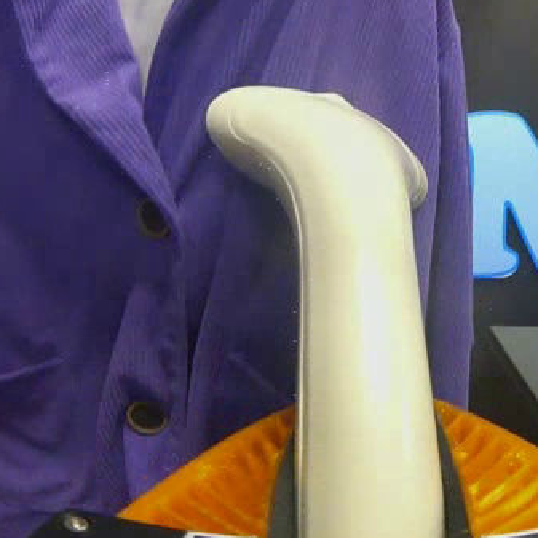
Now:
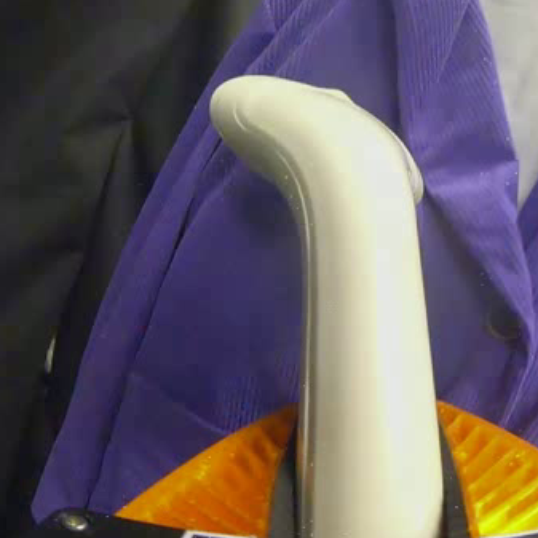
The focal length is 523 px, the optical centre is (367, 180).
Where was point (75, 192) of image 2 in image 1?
out of view
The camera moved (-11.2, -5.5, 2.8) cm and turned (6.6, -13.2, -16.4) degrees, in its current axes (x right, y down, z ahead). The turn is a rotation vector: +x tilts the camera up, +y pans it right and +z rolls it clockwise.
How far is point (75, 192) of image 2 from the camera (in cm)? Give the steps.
Match in image 1: out of view, so can't triangulate
Depth by eye ≈ 72.1 cm
